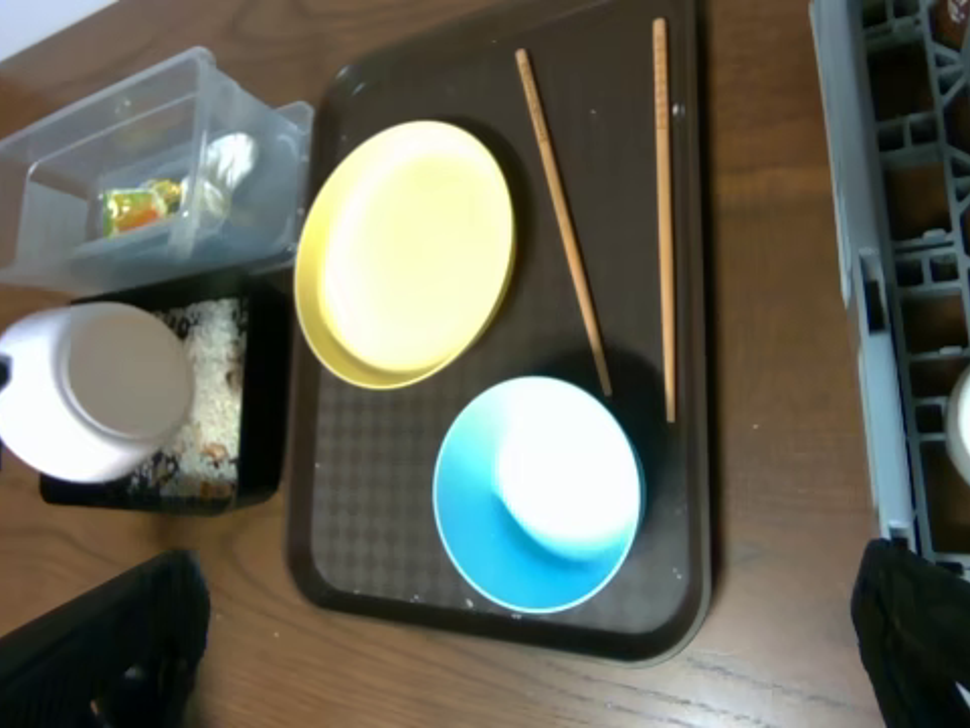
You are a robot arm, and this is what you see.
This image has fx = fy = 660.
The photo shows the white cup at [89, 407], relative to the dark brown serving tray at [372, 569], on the left.
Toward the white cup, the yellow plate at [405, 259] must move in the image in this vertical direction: down.
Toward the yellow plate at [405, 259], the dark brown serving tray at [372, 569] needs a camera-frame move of 0.7 inches to the right, 8.2 inches up and 0.7 inches forward.
